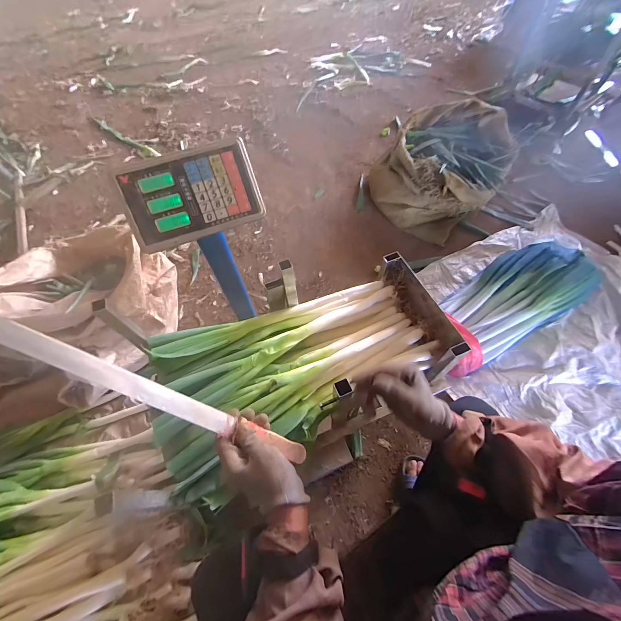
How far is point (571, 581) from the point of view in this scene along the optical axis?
0.719ft

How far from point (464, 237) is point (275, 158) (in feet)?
3.451

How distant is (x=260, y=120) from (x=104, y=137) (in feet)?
3.006

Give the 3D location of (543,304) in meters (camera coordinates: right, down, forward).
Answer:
(0.766, -0.019, 0.987)

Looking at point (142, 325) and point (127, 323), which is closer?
point (127, 323)

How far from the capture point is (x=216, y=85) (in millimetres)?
2059

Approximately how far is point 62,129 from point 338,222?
5.918ft

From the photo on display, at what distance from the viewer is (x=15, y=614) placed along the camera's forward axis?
61.3cm

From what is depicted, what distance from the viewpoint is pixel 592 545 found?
9.32 inches

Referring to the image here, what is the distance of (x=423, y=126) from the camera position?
4.538 ft

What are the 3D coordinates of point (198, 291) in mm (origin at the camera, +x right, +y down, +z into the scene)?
(-452, -76, 1215)

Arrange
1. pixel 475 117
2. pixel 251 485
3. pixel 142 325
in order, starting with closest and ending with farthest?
1. pixel 251 485
2. pixel 142 325
3. pixel 475 117

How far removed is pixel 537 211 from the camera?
4.415 feet

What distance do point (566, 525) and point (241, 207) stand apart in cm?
60.3

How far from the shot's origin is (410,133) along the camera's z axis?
4.247 ft

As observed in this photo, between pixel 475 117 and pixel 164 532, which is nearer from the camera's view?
pixel 164 532

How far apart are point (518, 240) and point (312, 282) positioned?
0.881 m

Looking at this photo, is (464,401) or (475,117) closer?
(464,401)

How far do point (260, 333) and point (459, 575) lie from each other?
522 mm

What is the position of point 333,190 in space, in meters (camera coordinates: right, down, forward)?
(0.117, -0.606, 1.509)

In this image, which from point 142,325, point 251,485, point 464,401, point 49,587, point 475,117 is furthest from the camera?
point 475,117

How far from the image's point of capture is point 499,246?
3.932 feet

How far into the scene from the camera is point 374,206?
1378 millimetres
